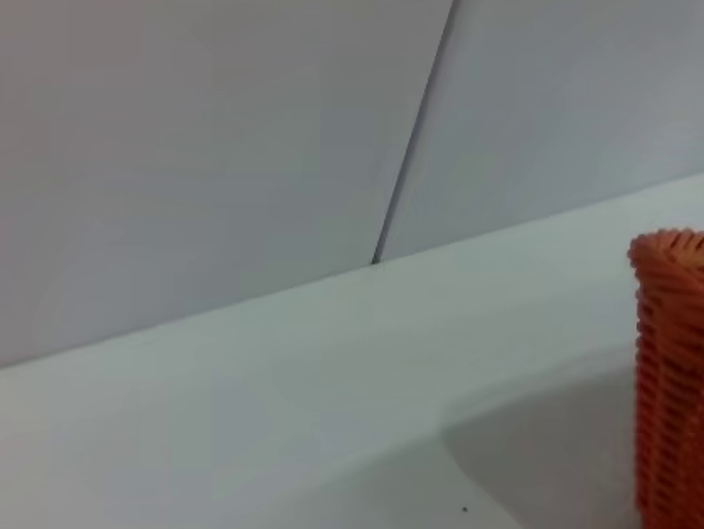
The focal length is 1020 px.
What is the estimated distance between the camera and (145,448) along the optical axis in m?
0.313

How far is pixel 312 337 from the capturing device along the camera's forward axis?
0.392 meters

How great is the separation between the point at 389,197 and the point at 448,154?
3.6cm

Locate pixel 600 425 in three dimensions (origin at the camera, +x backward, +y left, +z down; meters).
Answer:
(-0.388, -0.093, 0.060)

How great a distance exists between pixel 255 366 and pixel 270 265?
0.053 meters

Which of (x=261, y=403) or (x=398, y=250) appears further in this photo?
(x=398, y=250)

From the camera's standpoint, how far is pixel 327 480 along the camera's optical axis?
1.053 ft

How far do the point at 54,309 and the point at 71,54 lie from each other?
0.089 m

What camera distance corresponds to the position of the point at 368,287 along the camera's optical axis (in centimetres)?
43.8

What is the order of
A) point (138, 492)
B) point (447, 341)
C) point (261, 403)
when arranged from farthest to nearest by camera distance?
point (447, 341) → point (261, 403) → point (138, 492)

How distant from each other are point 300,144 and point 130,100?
0.083 m

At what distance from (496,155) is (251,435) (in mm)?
209

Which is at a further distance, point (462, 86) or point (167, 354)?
point (462, 86)

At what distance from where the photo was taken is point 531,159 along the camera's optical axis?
50.7cm

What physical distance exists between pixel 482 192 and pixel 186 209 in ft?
0.599

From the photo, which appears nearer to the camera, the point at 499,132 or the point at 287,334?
the point at 287,334

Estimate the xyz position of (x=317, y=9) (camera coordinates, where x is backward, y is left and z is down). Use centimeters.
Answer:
(-34.8, 1.2, -8.5)

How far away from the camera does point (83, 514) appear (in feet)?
0.927

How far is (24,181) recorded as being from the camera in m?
0.300

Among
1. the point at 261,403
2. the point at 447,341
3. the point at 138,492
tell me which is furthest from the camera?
the point at 447,341

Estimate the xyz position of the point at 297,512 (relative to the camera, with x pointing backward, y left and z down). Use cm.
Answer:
(-30.5, 1.6, 7.5)

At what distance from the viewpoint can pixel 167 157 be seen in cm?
33.5

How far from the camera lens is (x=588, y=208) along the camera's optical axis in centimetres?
58.0
